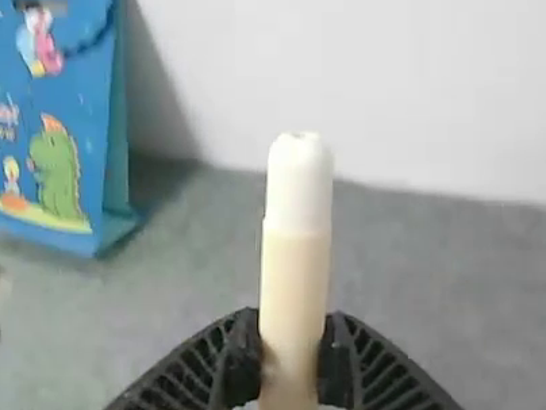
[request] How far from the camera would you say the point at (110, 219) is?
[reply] 0.629 meters
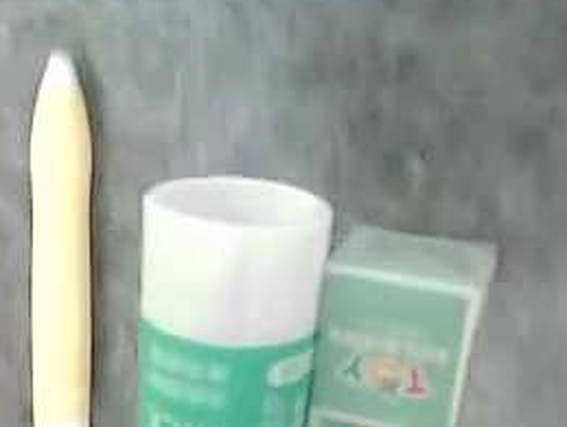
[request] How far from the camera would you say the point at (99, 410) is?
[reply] 0.193 meters
